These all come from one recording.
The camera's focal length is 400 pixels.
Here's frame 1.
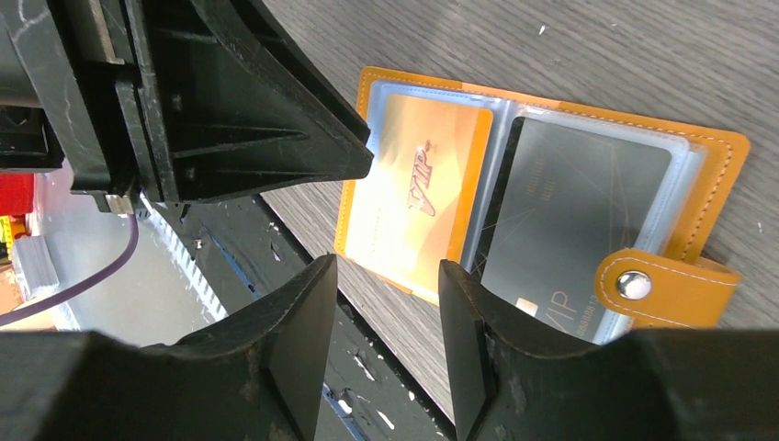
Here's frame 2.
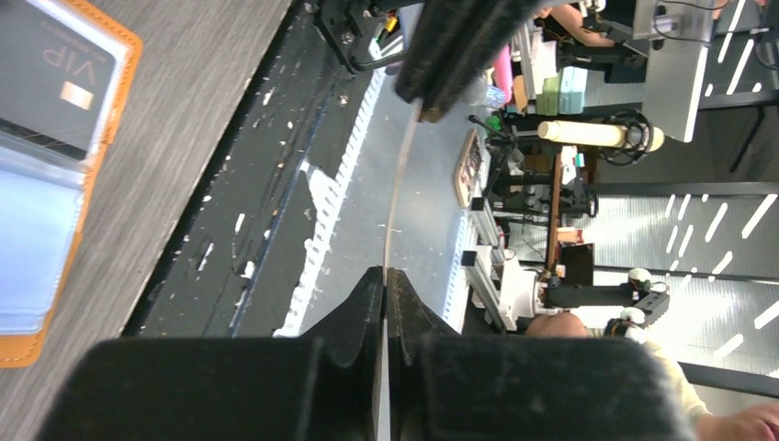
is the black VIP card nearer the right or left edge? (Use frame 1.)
right

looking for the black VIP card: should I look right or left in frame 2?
left

